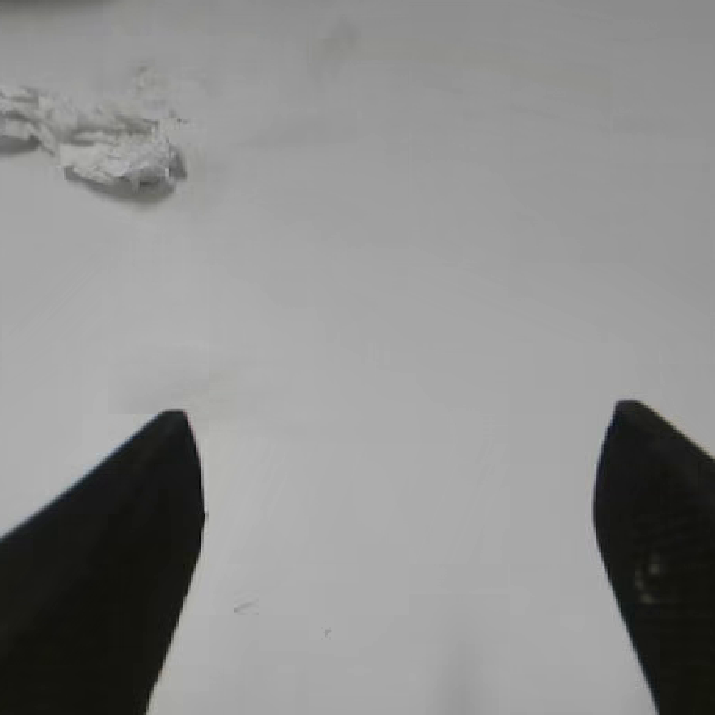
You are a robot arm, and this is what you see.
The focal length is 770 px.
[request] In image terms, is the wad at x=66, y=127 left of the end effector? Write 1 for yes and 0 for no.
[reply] 1
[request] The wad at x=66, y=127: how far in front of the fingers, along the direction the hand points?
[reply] About 29.1 cm.
